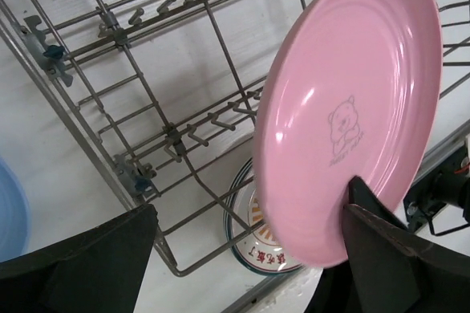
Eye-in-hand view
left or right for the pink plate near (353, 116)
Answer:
Right
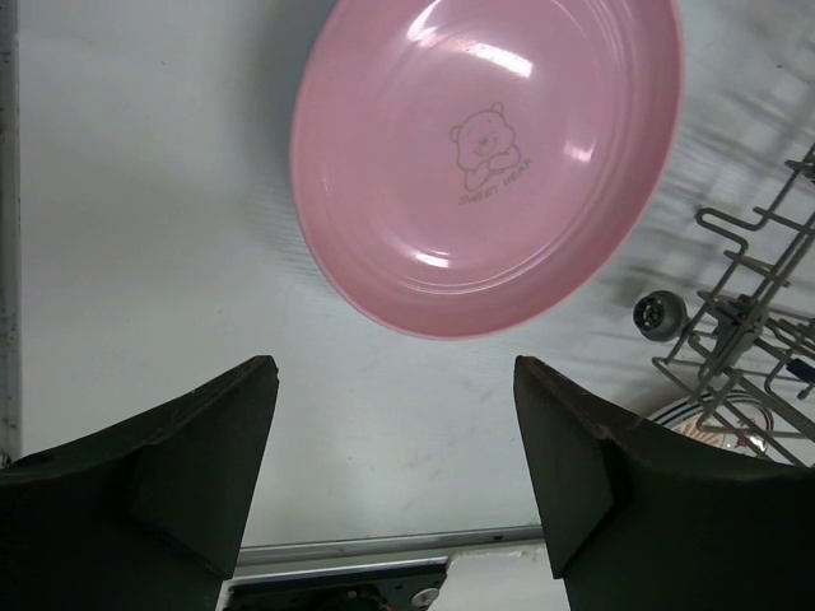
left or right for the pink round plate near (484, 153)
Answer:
Right
